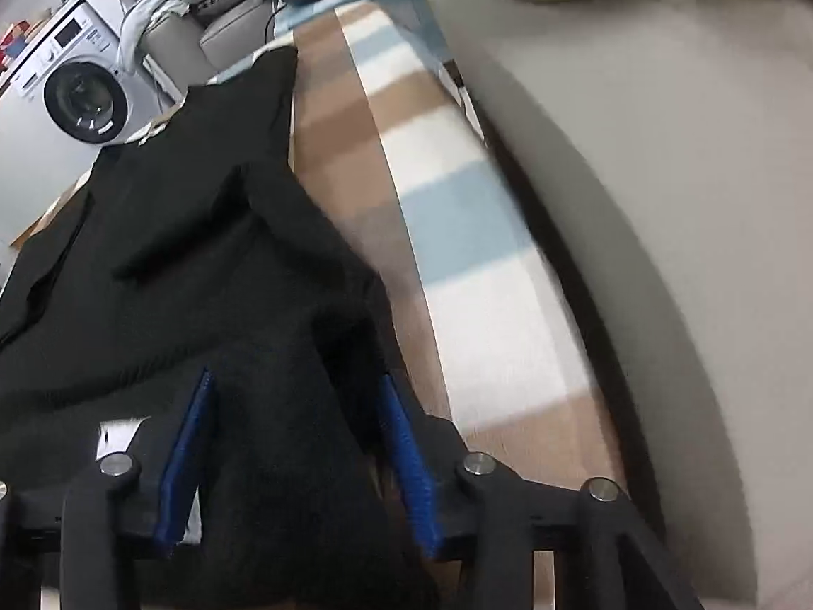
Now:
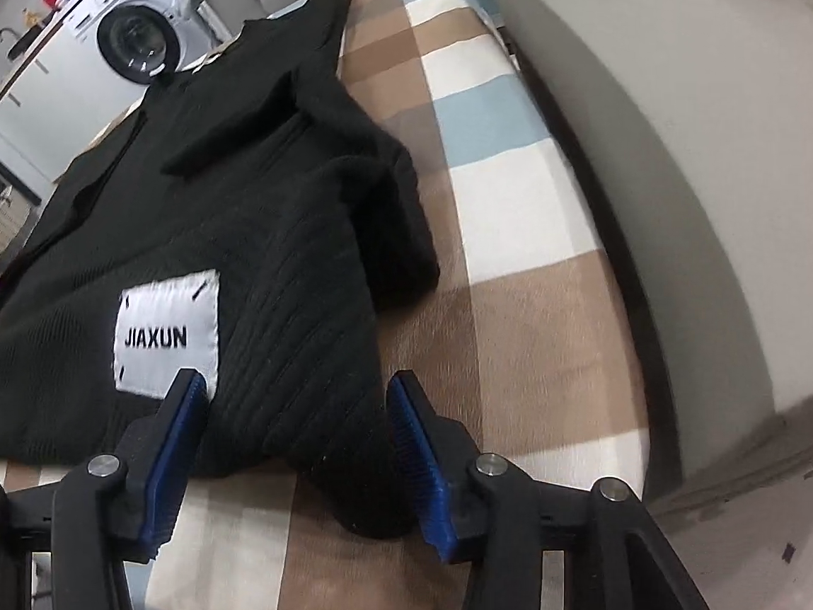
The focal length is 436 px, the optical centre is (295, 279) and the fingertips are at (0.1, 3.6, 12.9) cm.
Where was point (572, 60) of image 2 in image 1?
[547, 145]
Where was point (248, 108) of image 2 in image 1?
[198, 207]
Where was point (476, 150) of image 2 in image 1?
[452, 263]
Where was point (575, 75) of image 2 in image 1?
[551, 163]
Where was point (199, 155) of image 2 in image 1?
[151, 259]
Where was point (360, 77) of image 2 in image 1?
[315, 163]
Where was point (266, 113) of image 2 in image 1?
[218, 213]
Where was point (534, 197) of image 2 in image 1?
[520, 324]
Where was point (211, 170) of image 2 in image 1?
[166, 274]
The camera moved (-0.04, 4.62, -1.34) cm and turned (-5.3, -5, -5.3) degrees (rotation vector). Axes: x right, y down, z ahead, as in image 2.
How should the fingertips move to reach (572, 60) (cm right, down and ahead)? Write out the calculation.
In image 1: (547, 145)
Lens distortion: too large to triangulate
Depth ≈ 15.1 cm
Right of the camera ≈ 12.7 cm
Down from the camera ≈ -10.0 cm
From the fingertips = (right, down, depth) - fingertips = (12.7, -10.0, 15.1) - (0.1, 3.6, 12.9) = (12.6, -13.6, 2.2) cm
Between the fingers? no
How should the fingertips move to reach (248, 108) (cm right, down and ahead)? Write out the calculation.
In image 1: (198, 207)
Lens distortion: too large to triangulate
Depth ≈ 31.5 cm
Right of the camera ≈ -3.6 cm
Down from the camera ≈ -13.1 cm
From the fingertips = (right, down, depth) - fingertips = (-3.6, -13.1, 31.5) - (0.1, 3.6, 12.9) = (-3.7, -16.7, 18.6) cm
Between the fingers? no
